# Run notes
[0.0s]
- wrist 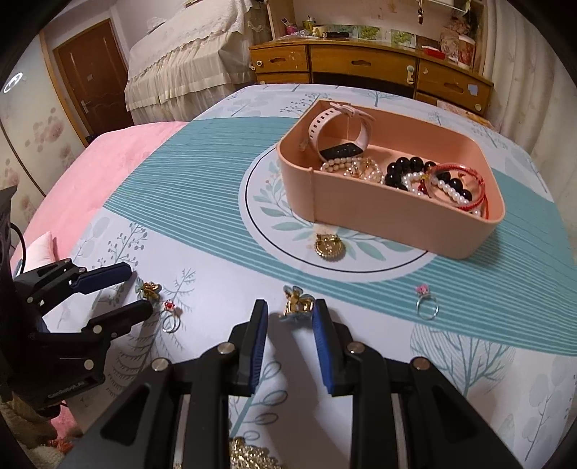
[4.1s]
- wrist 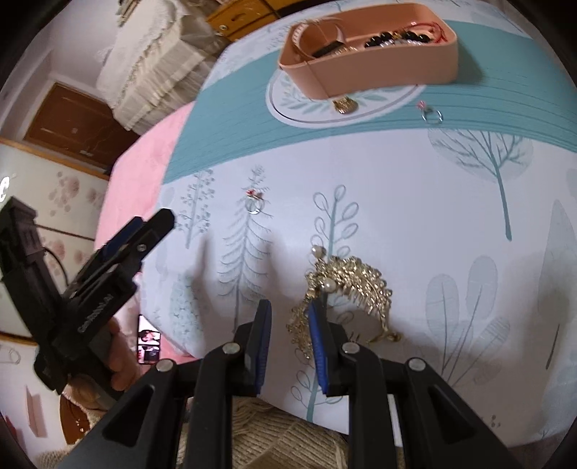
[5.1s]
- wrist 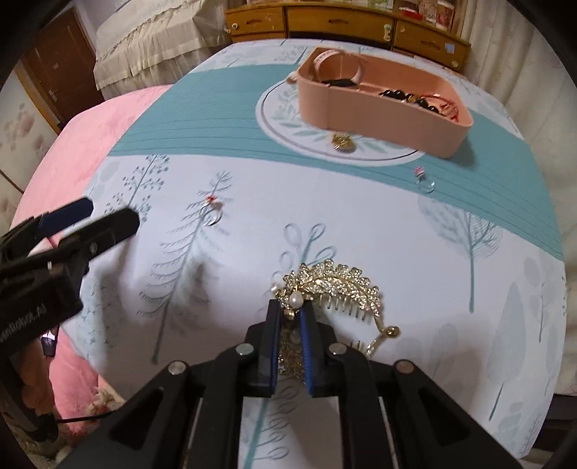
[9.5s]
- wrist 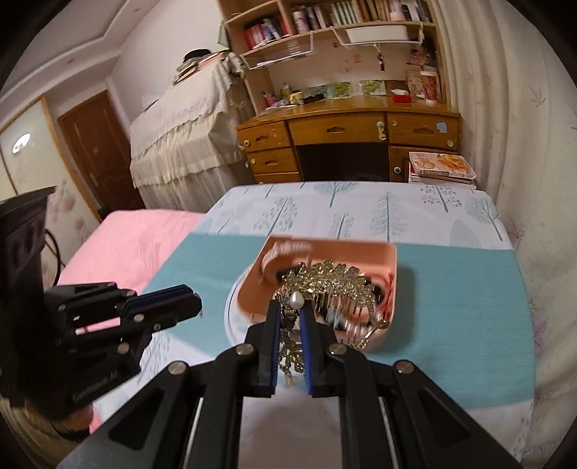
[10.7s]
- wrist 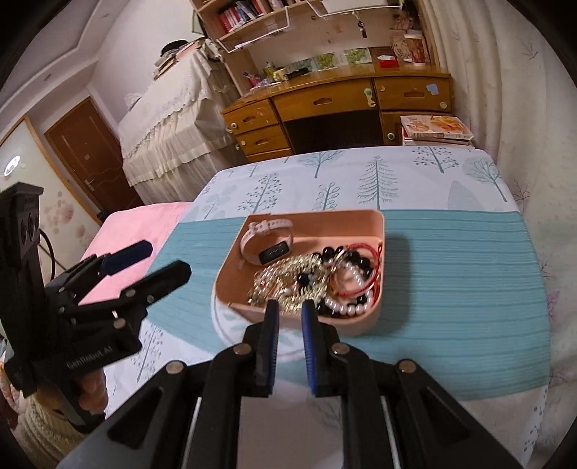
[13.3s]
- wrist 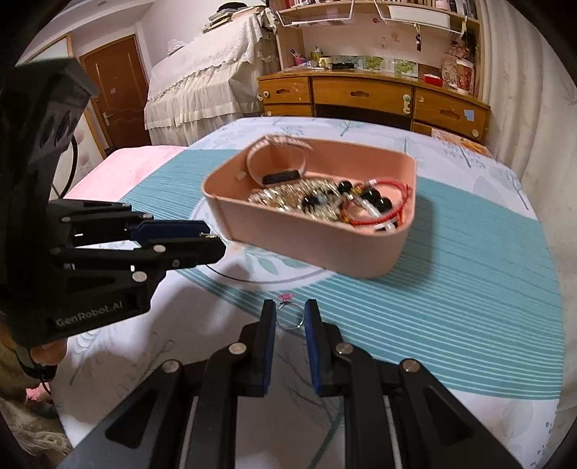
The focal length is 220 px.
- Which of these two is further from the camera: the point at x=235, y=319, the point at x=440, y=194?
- The point at x=440, y=194
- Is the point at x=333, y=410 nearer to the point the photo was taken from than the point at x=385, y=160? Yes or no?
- Yes
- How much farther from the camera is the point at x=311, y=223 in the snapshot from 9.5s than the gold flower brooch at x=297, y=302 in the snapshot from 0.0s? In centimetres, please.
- 27.0 cm
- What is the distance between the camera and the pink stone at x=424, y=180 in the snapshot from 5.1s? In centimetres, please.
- 15.7 cm
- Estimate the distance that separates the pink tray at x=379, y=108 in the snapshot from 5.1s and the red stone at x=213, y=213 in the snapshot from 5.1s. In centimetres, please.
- 16.2 cm
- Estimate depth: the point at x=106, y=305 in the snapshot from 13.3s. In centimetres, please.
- 6.1 cm
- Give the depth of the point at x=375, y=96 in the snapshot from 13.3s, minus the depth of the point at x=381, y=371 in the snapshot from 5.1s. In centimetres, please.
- 68.7 cm
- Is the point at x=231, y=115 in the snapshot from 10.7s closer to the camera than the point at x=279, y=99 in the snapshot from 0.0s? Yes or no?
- No
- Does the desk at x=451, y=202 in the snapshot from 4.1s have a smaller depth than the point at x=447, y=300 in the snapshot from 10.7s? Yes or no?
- Yes
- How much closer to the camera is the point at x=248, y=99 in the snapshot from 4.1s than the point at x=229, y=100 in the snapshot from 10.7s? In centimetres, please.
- 90.4 cm
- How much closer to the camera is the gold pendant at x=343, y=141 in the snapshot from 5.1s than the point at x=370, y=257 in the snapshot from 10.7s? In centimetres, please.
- 6.0 cm
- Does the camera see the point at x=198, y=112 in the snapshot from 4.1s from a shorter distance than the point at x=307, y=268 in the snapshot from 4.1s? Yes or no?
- No
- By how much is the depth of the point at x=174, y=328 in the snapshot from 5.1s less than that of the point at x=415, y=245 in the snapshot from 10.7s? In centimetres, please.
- 9.6 cm
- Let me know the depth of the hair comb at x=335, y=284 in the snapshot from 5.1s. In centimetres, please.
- 12.4 cm
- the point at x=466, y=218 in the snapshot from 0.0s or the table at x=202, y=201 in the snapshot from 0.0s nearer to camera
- The point at x=466, y=218 in the snapshot from 0.0s
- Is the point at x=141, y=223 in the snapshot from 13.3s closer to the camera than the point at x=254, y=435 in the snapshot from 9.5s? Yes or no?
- Yes
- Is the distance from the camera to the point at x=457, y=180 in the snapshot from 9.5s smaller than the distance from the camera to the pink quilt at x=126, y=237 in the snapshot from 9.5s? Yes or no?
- Yes
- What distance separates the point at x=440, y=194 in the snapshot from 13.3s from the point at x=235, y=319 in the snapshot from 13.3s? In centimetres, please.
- 24.7 cm
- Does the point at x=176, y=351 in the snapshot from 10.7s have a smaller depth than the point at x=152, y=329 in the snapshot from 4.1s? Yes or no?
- Yes
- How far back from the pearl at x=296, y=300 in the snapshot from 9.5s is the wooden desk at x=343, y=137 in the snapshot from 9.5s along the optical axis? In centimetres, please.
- 81.5 cm
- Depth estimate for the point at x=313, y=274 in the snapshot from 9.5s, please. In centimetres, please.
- 12.7 cm
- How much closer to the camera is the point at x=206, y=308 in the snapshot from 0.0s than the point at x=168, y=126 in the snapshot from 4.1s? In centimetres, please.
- 59.8 cm
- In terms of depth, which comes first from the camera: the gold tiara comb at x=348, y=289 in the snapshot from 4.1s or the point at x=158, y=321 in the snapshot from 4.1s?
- The gold tiara comb at x=348, y=289 in the snapshot from 4.1s
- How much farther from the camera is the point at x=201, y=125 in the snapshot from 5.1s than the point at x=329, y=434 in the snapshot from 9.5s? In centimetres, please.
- 5.7 cm
